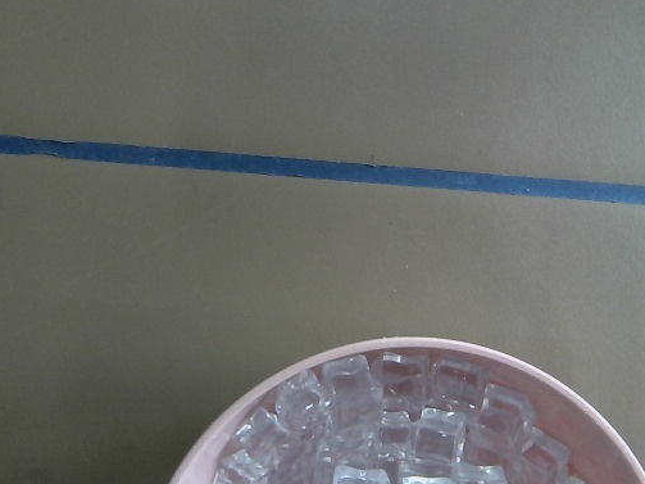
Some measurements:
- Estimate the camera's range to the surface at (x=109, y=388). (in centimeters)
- 32.5 cm
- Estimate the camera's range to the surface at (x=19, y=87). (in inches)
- 12.7 in
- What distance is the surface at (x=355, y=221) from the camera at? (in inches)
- 12.6 in
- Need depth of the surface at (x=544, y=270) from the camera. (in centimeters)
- 31.7 cm
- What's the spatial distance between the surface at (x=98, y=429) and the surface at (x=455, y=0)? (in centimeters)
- 30.0 cm
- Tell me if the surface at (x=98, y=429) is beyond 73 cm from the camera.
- No
